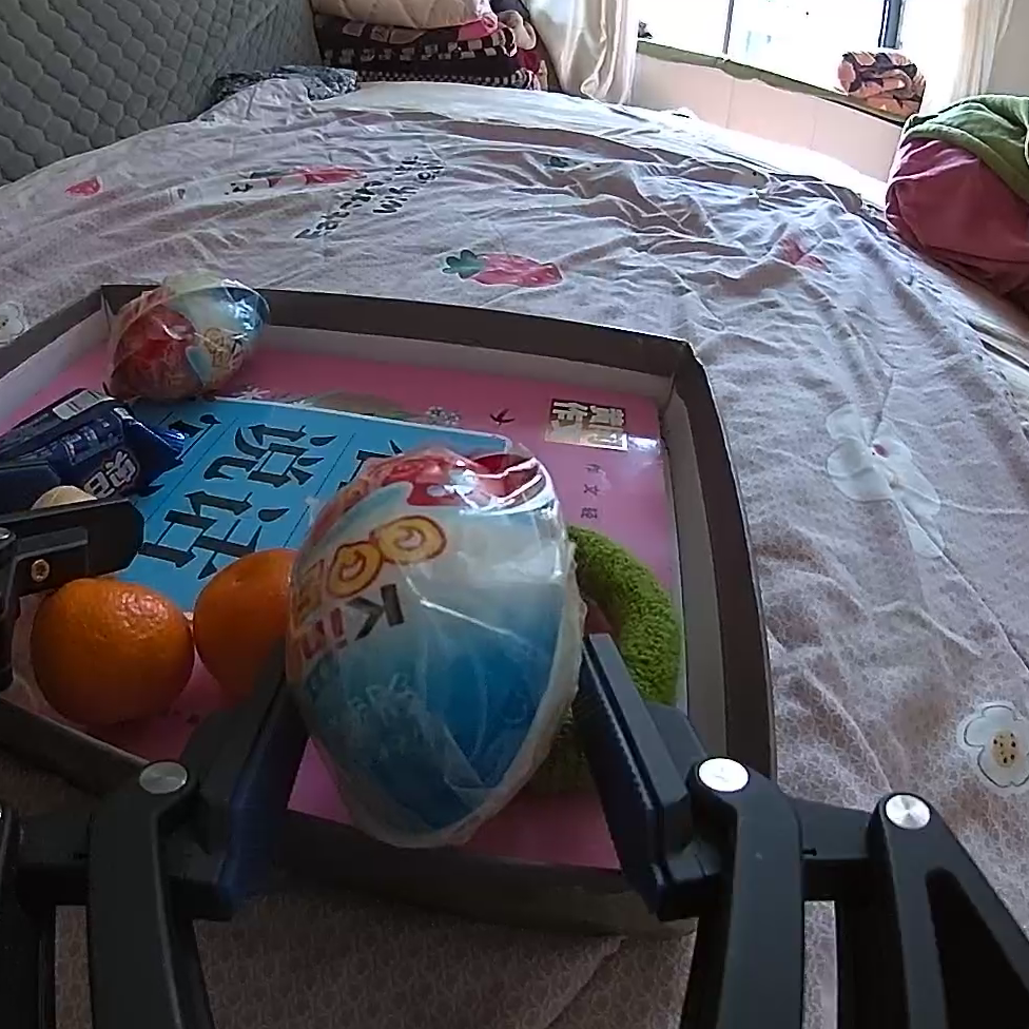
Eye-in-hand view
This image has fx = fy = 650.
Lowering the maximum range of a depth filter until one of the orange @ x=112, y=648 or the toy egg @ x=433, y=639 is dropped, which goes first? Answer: The orange
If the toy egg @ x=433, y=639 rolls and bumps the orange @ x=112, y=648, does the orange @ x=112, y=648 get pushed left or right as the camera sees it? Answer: Left
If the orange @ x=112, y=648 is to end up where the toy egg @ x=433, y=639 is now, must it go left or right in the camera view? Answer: Right
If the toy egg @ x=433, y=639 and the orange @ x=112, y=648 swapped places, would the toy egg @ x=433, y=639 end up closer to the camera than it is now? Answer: No
